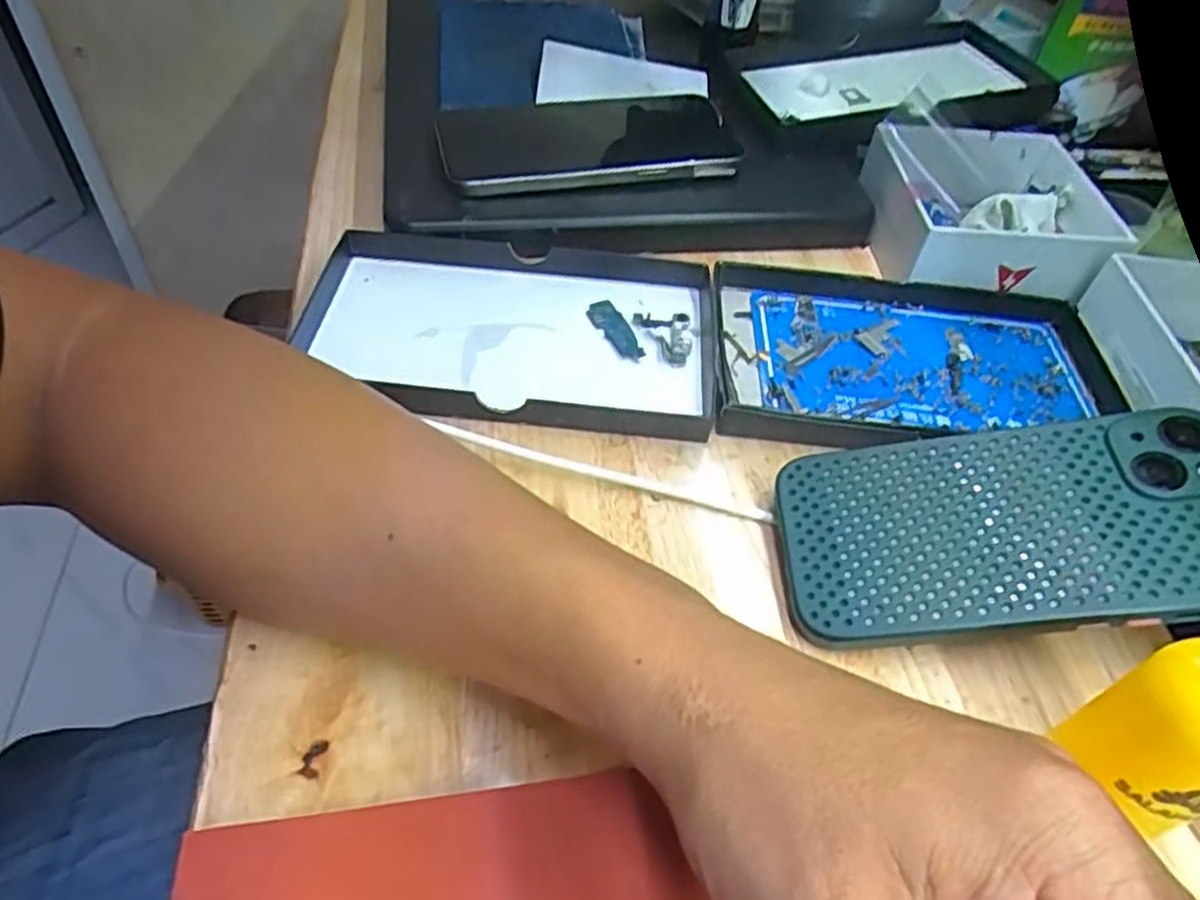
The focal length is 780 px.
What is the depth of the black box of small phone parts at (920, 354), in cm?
34.4
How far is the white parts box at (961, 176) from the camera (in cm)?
39.4
